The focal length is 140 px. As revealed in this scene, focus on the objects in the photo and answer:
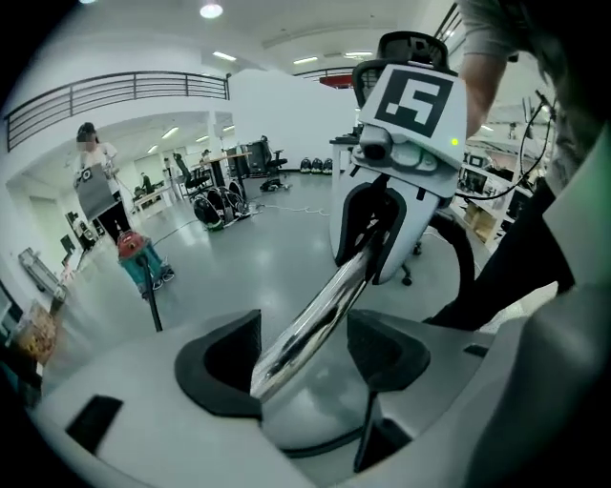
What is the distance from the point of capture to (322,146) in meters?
3.58

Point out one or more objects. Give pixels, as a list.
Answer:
- gallery railing [115, 90]

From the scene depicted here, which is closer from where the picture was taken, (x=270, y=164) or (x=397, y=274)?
(x=397, y=274)

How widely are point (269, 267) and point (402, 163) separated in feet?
3.23

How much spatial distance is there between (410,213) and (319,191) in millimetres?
2465

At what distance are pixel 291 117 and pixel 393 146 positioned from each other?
467.3cm

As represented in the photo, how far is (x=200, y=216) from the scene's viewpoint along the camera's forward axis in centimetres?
132.4

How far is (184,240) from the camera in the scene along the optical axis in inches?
55.25

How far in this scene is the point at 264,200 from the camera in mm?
2203

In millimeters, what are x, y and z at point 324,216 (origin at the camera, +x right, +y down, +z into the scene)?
(209, -270, 1583)

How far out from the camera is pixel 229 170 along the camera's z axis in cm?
420.2

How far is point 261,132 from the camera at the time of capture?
3731mm

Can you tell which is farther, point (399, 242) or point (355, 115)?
point (355, 115)

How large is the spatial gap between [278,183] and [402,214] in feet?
9.77

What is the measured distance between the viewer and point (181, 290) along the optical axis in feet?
2.75

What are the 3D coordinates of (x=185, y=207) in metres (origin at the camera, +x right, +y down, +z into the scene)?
(-2.586, -0.729, 2.554)

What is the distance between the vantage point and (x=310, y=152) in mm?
3738

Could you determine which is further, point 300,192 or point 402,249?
point 300,192
